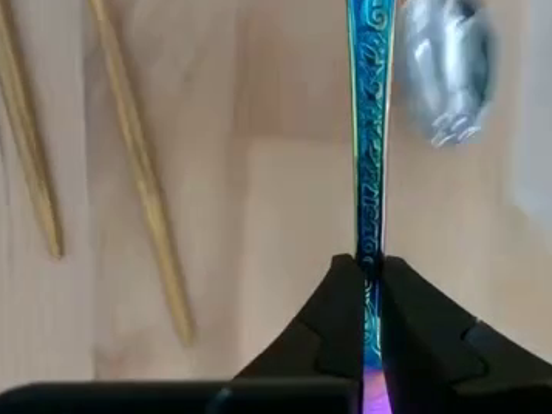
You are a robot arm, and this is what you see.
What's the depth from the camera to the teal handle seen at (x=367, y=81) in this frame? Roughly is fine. About 9 centimetres
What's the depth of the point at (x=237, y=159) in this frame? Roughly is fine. About 17 centimetres
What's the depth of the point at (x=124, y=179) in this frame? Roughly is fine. About 17 centimetres
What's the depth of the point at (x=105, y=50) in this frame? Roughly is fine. About 16 centimetres
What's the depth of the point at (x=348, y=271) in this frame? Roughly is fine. About 10 centimetres
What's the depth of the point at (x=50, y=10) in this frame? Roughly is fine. About 15 centimetres
